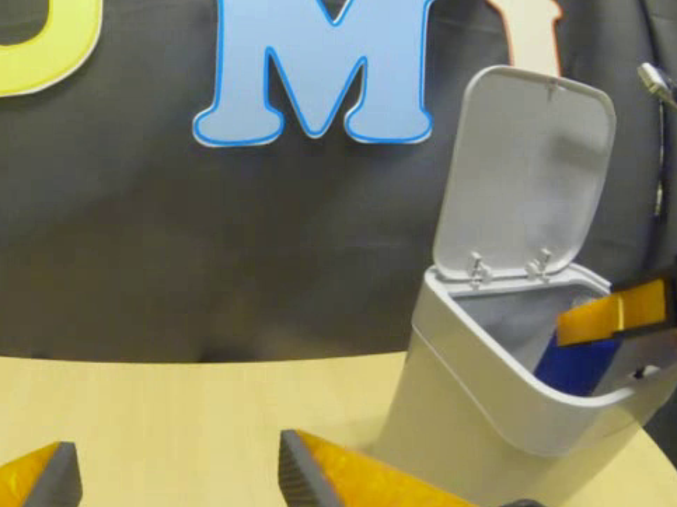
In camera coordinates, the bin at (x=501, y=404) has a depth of 26.2 cm.
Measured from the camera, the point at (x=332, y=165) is 57.6 cm away.
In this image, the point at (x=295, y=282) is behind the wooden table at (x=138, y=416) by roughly 12.9 cm.
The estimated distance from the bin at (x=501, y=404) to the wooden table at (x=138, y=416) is 44.4 cm.
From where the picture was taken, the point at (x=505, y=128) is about 34.7 cm away.
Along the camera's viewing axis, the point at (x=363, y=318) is 68.1 cm out.
